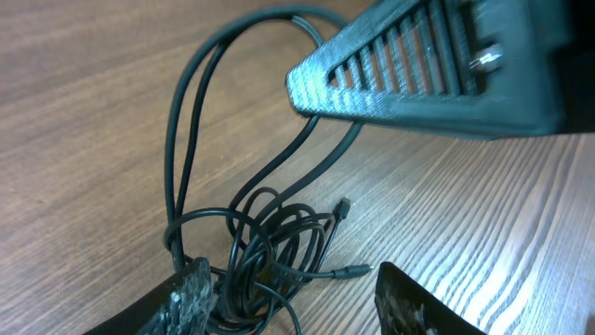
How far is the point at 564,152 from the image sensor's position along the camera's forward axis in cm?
41.6

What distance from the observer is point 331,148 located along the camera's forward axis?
0.986 ft

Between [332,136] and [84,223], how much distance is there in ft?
0.73

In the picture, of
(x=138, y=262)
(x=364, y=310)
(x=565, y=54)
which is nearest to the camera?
(x=565, y=54)

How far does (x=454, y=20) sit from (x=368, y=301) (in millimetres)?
211

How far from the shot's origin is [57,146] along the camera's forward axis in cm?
22.6

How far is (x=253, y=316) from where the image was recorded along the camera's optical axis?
0.641ft

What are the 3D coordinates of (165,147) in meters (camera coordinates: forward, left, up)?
(0.251, 0.111, 0.017)

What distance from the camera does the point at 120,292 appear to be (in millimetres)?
194

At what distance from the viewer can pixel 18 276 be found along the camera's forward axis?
0.601ft

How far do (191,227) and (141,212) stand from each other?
0.124ft

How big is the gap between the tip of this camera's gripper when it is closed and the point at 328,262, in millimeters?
157

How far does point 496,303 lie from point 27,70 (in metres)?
0.45

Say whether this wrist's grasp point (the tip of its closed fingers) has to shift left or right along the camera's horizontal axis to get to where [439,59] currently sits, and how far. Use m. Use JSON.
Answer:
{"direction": "right", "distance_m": 0.044}

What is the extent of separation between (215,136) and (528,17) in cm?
23.4

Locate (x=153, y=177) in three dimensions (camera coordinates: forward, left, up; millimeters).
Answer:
(236, 113, -7)

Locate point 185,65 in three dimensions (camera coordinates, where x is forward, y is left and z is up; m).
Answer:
(0.298, 0.112, 0.102)

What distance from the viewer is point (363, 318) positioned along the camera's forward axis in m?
0.23

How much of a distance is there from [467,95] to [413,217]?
21.9cm

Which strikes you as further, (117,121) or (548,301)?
(548,301)

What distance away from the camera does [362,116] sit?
0.10 m

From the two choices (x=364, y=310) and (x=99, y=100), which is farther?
(x=99, y=100)

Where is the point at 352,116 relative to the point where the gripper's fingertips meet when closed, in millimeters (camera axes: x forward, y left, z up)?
(8, -20, 51)

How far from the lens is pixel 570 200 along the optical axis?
369 millimetres

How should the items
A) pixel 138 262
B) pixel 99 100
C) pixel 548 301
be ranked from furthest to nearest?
pixel 548 301, pixel 99 100, pixel 138 262

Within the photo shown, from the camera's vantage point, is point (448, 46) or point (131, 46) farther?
point (131, 46)

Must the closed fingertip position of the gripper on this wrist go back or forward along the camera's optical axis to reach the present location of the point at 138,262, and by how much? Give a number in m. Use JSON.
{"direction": "forward", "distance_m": 0.110}
